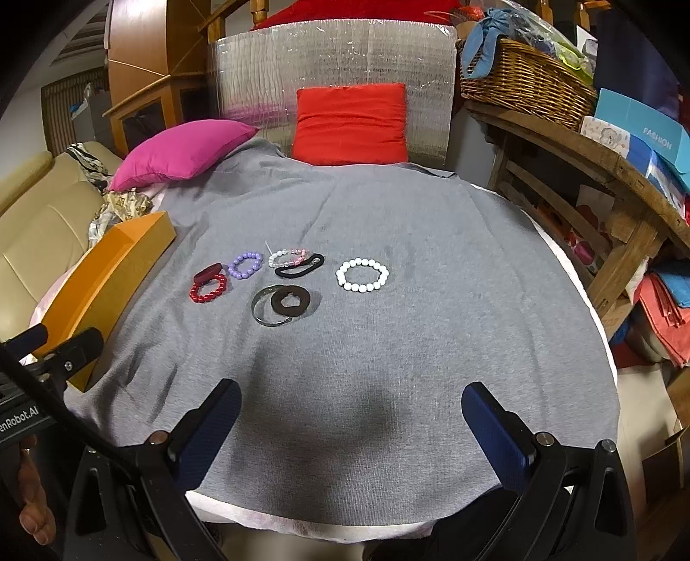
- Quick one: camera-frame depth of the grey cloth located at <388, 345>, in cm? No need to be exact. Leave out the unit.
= 27
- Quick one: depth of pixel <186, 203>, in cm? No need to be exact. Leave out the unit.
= 56
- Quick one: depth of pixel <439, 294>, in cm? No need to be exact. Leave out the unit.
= 32
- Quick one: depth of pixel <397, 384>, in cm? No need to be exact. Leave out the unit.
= 24
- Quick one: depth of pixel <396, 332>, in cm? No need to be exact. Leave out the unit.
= 28
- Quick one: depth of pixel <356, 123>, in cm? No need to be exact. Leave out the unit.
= 75
